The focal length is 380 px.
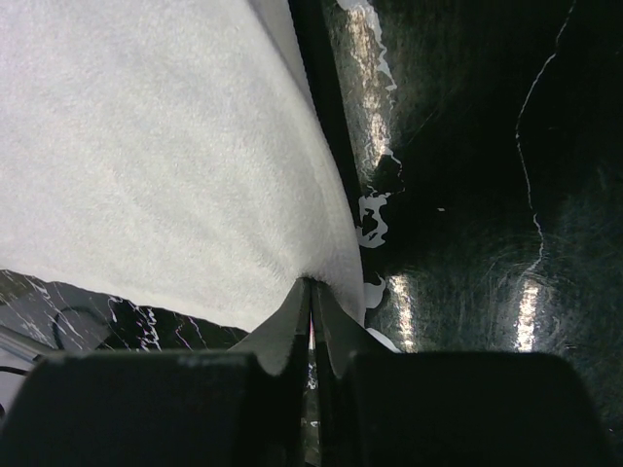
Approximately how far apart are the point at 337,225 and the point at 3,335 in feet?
2.276

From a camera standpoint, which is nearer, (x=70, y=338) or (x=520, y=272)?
(x=520, y=272)

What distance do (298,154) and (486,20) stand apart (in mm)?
56

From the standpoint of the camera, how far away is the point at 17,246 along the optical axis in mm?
260

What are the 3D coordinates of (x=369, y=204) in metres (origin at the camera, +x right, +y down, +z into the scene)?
(0.016, -0.010, 0.116)

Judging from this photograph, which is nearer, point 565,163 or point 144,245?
point 565,163

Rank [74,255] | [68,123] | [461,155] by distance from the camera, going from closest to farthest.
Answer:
[461,155] → [68,123] → [74,255]

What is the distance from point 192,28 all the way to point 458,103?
0.071 meters

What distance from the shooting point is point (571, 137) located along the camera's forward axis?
8.1cm

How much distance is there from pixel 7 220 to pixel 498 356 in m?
0.291

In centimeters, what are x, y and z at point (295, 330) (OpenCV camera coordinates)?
(-0.5, 2.2, 9.2)

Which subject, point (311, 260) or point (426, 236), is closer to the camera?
point (426, 236)

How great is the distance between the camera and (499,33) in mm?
76

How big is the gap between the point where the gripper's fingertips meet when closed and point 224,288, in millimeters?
48

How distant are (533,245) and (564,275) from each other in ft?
0.040

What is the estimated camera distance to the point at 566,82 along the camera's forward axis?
0.248 ft

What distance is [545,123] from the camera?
0.081m

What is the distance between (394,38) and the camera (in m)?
0.085

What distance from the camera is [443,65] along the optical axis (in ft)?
0.275

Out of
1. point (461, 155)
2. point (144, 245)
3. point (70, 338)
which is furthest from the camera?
point (70, 338)

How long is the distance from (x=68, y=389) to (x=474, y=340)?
4.98 inches

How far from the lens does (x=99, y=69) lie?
0.125 m

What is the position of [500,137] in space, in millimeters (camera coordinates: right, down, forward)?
(43, -23, 87)

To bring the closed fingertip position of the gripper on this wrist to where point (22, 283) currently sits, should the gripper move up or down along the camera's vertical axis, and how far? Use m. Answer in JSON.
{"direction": "down", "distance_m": 0.024}

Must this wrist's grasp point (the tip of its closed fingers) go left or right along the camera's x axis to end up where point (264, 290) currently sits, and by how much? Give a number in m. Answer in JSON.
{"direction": "left", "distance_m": 0.020}

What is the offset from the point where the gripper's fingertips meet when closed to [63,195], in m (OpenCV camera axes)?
(-0.124, -0.041, 0.039)

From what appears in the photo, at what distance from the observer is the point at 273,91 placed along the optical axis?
102 millimetres
